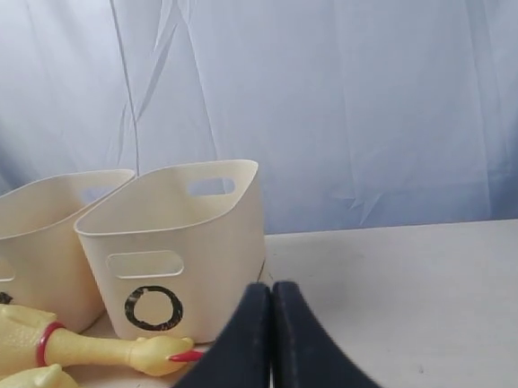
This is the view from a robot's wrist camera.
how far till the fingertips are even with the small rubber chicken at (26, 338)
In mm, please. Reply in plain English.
Only counting the approach direction, the small rubber chicken at (26, 338) is forward of the fingertip plane by 266 millimeters.

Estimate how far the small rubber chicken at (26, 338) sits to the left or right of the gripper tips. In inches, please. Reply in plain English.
Measured sideways from the fingers, the position of the small rubber chicken at (26, 338) is 9.4 inches to the left.

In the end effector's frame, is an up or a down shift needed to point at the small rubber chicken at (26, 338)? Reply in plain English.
In the gripper's own frame, the vertical direction toward the small rubber chicken at (26, 338) is down.

